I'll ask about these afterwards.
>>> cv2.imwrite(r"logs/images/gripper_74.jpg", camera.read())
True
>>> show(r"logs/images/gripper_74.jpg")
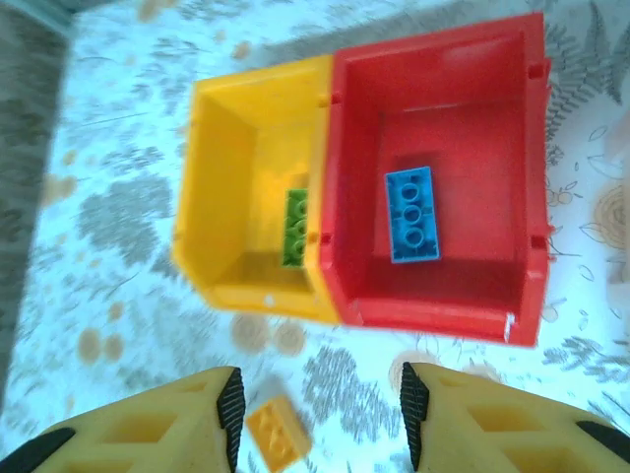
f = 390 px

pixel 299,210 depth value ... 0.30 meters
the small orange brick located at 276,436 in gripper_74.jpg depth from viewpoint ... 0.29 meters
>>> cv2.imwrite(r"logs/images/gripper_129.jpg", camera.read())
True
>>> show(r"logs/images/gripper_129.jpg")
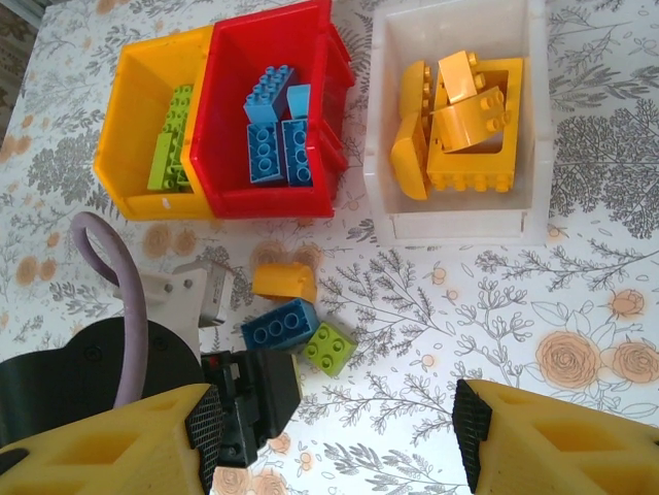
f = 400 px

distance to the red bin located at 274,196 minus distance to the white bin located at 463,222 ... 0.06 meters
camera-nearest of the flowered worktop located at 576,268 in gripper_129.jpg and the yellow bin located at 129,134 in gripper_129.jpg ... the flowered worktop
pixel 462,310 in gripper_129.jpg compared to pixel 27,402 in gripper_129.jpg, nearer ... pixel 27,402 in gripper_129.jpg
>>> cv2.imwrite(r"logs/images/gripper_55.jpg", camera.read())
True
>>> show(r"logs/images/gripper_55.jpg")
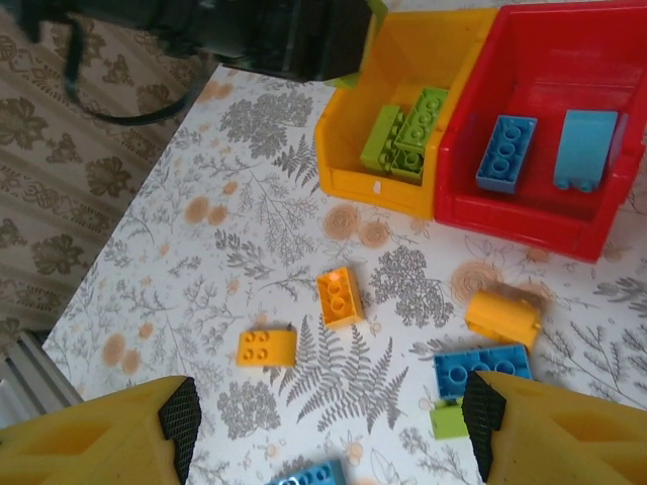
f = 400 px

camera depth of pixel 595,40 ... 0.30 meters
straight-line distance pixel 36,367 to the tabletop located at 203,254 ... 0.31 meters
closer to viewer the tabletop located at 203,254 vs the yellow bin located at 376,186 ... the yellow bin
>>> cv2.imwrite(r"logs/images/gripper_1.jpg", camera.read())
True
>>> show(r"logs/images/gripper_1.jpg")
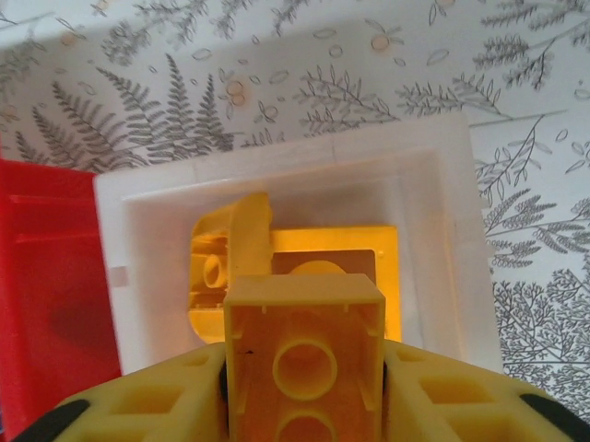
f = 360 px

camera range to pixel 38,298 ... 0.14 meters
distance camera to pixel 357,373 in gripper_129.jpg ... 0.33 meters
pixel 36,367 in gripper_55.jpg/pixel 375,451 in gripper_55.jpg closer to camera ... pixel 375,451 in gripper_55.jpg
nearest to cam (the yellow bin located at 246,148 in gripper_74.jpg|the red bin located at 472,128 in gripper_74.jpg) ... the red bin
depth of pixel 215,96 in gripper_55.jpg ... 0.60 meters
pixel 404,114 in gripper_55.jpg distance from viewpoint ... 0.42 meters
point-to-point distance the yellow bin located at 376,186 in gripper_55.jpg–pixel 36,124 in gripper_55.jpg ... 0.48 meters
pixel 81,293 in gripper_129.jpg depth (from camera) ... 0.47 meters
